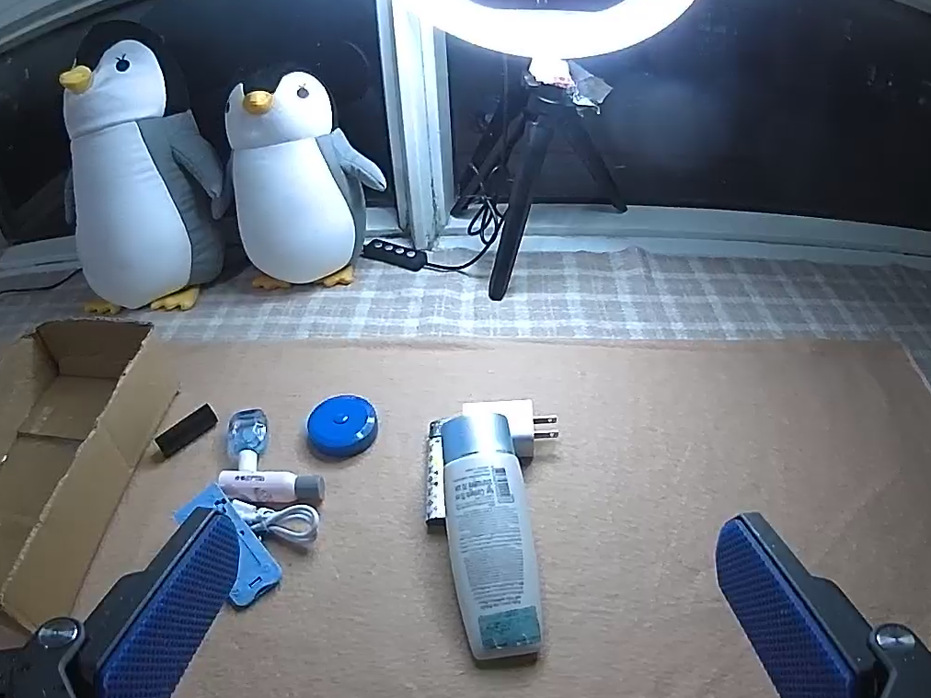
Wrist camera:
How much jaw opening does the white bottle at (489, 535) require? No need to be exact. About 5 cm.
